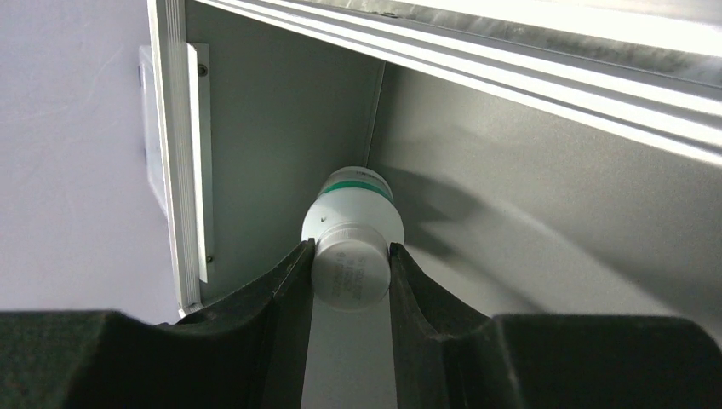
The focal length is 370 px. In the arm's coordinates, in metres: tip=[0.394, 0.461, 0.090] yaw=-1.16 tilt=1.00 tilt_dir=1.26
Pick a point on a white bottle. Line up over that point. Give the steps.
White bottle: at (352, 221)
Going straight down, the gripper lands at: (459, 214)
Gap right in the picture ~ 0.007 m (measured in the arm's xy plane; from this camera angle, the point appears left of the landing spot)
Gap up in the picture ~ 0.014 m
Picture right, in the arm's axes = (cos(yaw), sin(yaw)) = (cos(-1.16), sin(-1.16)) = (0.399, -0.917)
Picture up, in the arm's axes = (-sin(yaw), cos(yaw)) = (0.917, 0.399)
Move = gap right * picture right + gap up * picture up = 0.007 * (0.399, -0.917) + 0.014 * (0.917, 0.399) = (0.016, -0.001) m
New position = tip + move = (0.394, 0.461) + (0.016, -0.001) = (0.410, 0.460) m
Distance to move = sqrt(0.016**2 + (-0.001)**2) = 0.016 m
Already lined up (within 0.02 m)? 0.016 < 0.02, so yes
